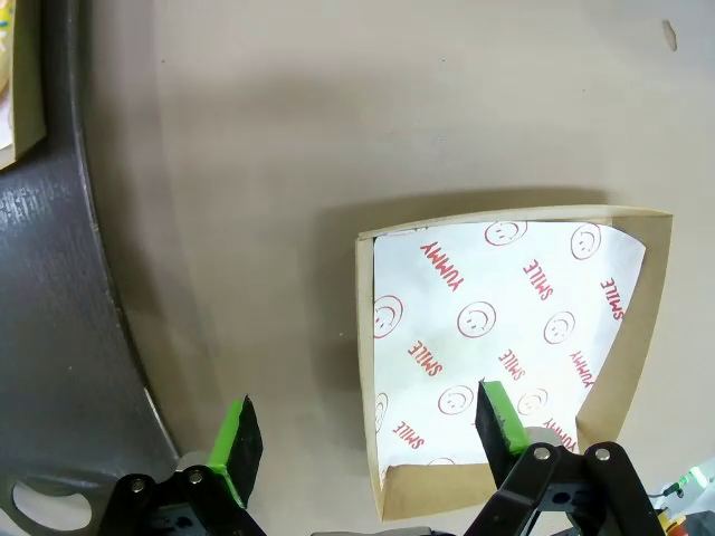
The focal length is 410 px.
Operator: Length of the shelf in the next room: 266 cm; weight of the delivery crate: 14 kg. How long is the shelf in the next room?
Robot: The shelf in the next room is 266 cm long.
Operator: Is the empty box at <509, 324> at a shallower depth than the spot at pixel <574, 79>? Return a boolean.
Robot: false
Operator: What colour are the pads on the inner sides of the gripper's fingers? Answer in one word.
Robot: Green
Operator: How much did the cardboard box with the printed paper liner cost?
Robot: I can't tell what the box cost from a photo.
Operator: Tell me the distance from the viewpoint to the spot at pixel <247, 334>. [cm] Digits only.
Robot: 16.5
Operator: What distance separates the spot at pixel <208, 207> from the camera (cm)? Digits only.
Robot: 14.5
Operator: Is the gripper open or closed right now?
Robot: The gripper is open, with its two fingers spread well apart.
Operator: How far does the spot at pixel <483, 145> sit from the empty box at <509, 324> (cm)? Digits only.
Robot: 8.0
